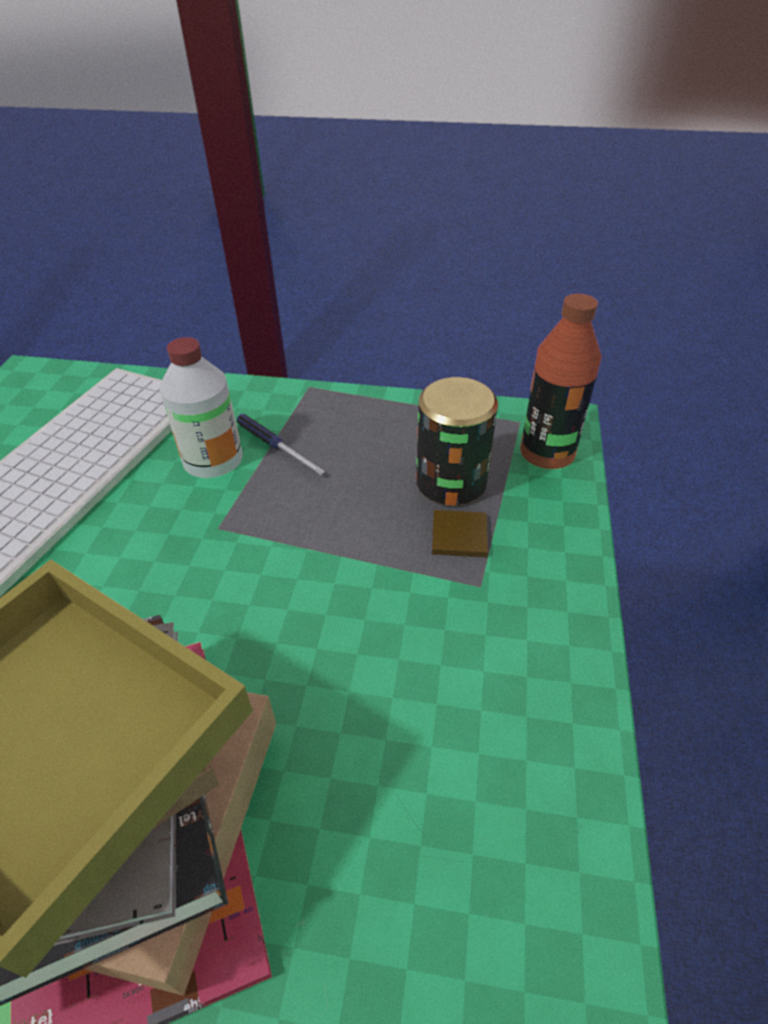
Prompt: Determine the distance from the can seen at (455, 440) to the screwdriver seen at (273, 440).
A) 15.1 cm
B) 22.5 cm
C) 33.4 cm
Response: B

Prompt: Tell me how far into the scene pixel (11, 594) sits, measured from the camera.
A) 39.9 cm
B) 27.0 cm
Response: A

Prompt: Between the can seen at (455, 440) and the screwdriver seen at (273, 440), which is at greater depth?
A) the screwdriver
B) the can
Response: A

